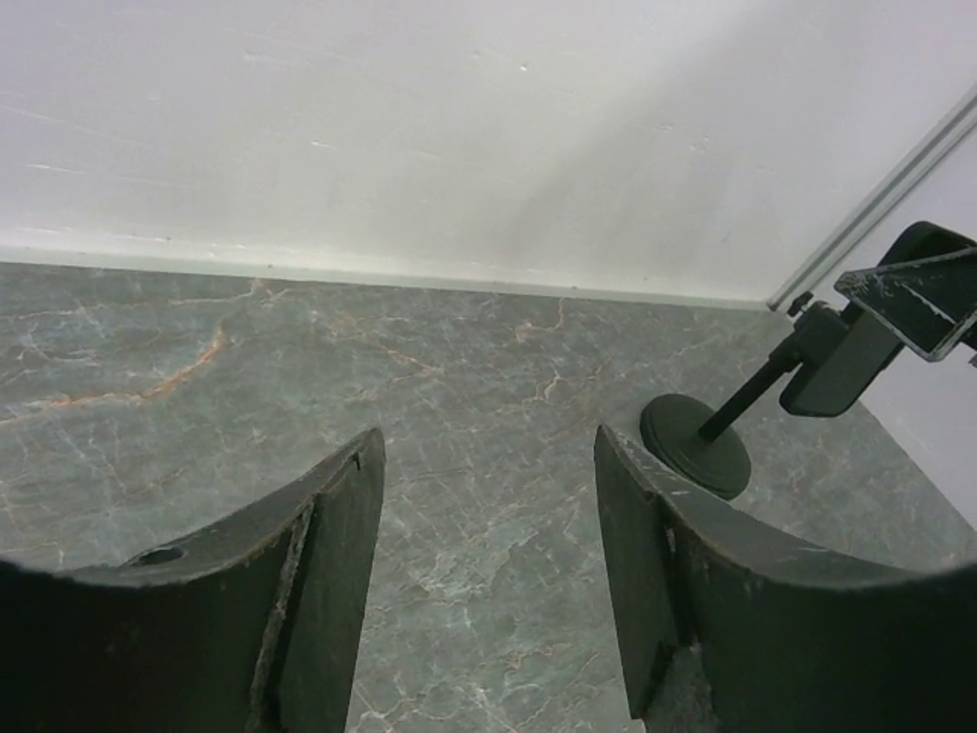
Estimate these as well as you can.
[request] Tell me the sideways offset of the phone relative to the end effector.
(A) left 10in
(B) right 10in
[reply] B
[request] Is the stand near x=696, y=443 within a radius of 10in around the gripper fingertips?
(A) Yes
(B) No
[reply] B
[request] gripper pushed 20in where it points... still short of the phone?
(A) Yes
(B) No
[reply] B
